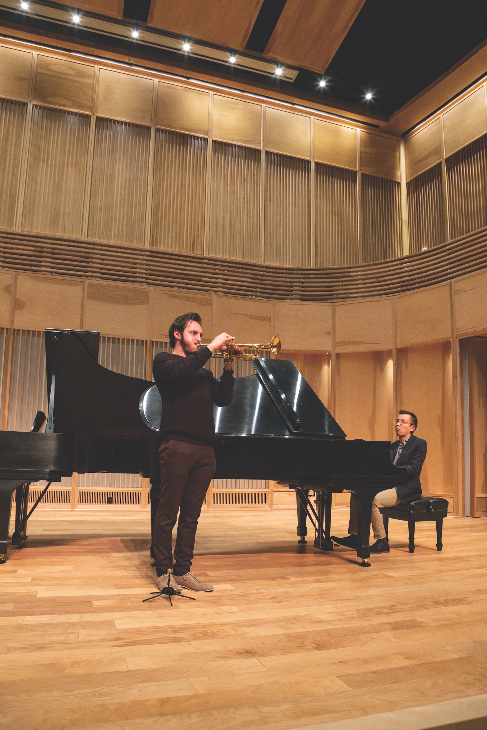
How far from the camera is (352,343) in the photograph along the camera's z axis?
7.84 metres

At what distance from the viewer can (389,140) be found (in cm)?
920

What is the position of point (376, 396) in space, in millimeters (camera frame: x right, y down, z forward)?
(1955, 458, 7848)

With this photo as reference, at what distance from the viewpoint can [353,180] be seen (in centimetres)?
891

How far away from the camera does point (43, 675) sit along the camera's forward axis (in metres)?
1.64

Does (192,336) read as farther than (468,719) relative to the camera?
Yes

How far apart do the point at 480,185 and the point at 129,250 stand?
16.7ft

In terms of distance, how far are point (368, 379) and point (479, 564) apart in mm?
4437

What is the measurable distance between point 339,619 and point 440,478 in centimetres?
536

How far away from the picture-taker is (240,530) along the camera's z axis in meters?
5.09

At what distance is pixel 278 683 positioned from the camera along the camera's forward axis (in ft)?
5.32

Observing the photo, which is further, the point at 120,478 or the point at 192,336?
the point at 120,478

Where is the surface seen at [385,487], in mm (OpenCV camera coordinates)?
(965, 835, 3639)

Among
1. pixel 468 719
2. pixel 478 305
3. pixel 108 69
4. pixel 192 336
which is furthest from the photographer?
pixel 108 69

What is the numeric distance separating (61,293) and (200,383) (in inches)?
190

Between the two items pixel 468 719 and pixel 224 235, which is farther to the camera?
pixel 224 235

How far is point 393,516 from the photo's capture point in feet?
13.9

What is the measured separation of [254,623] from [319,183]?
7.74m

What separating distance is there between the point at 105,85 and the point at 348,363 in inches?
213

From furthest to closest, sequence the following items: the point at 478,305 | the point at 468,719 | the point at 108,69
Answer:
the point at 108,69, the point at 478,305, the point at 468,719

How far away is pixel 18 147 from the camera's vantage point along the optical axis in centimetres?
731

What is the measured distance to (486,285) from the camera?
21.2ft

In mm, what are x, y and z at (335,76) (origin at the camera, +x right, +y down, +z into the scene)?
(1397, -4369, 8078)
